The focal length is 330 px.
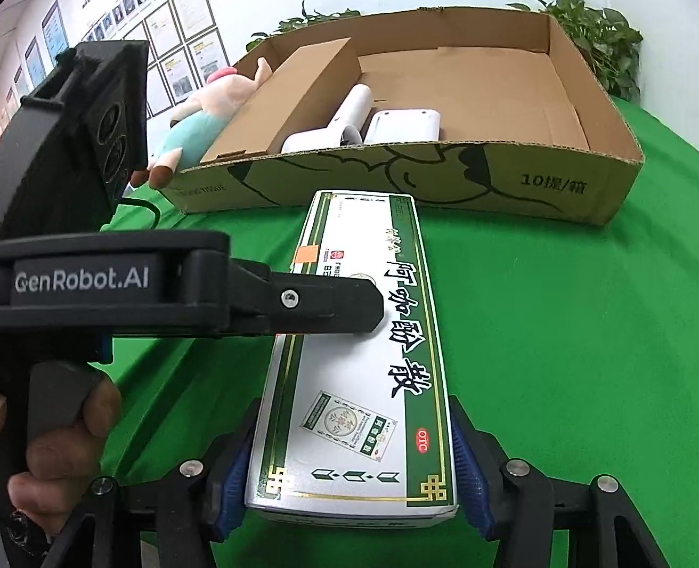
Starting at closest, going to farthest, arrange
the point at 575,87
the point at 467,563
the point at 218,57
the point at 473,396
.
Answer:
1. the point at 467,563
2. the point at 473,396
3. the point at 575,87
4. the point at 218,57

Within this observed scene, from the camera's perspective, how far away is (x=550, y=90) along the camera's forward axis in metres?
0.283

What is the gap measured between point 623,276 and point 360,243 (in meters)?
0.171

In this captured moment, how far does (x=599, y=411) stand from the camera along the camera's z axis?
10.8cm

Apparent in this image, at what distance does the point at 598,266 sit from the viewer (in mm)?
169

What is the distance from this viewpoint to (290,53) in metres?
0.455

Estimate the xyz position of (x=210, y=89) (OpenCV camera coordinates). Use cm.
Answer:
(-14.8, -21.3, 28.5)

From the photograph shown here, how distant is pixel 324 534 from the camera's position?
0.101 m

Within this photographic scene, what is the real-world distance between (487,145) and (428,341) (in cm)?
13.2

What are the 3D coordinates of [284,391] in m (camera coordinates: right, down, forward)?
(-0.022, 0.036, 0.104)

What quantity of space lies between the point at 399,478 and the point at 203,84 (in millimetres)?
1896

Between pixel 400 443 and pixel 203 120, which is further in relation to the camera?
pixel 203 120

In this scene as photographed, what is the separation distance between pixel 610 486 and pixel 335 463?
0.081 meters

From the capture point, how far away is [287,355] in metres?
0.115

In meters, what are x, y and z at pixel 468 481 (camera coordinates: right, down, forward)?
(0.033, 0.054, 0.075)

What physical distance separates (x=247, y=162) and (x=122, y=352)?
177 mm

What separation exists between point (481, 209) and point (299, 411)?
0.200 m

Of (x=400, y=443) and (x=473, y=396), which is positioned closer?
(x=400, y=443)

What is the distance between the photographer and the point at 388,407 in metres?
0.099

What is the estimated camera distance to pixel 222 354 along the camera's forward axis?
0.586 feet

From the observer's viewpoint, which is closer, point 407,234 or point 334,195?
point 407,234

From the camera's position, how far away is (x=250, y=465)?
84mm

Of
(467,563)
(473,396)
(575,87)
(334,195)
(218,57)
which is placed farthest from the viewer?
(218,57)
